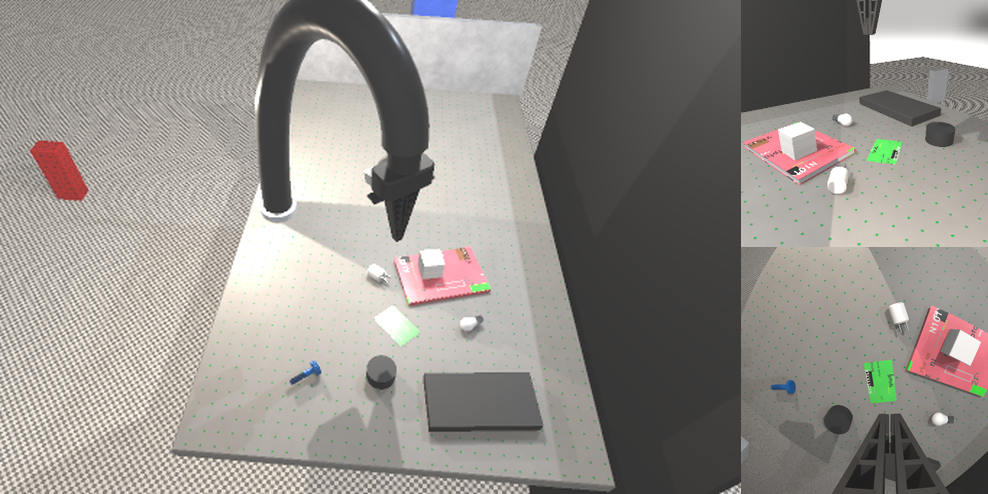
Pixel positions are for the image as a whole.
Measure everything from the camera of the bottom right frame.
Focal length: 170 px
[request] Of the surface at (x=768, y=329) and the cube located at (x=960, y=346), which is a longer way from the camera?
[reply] Between the surface at (x=768, y=329) and the cube located at (x=960, y=346), the object deeper in the scene is the surface at (x=768, y=329).
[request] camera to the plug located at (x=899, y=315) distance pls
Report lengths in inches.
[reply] The plug located at (x=899, y=315) is at a depth of 10.2 in.
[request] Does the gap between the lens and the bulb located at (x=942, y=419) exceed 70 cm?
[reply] No.
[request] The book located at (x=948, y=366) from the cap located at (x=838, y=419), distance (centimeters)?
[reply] Going straight from the book located at (x=948, y=366) to the cap located at (x=838, y=419) covers 24.2 cm.
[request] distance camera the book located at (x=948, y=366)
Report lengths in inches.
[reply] Relative to the camera, the book located at (x=948, y=366) sits at a depth of 11.2 in.
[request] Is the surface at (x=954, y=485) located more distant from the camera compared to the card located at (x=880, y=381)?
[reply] Yes.
